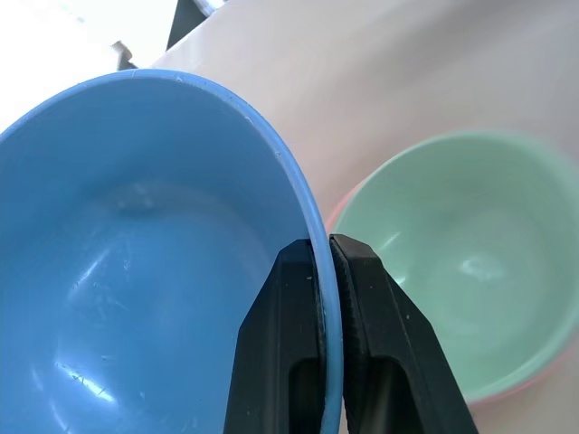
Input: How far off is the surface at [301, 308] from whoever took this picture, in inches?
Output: The depth is 2.5in.
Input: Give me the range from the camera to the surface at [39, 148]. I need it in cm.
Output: Somewhere near 12.2cm.
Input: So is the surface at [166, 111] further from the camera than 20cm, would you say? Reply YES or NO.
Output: NO
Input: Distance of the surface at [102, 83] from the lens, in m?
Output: Depth: 0.104m.
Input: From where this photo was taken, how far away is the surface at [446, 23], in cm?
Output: The depth is 30.9cm.
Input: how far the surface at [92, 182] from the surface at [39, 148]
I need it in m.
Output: Roughly 0.022m.
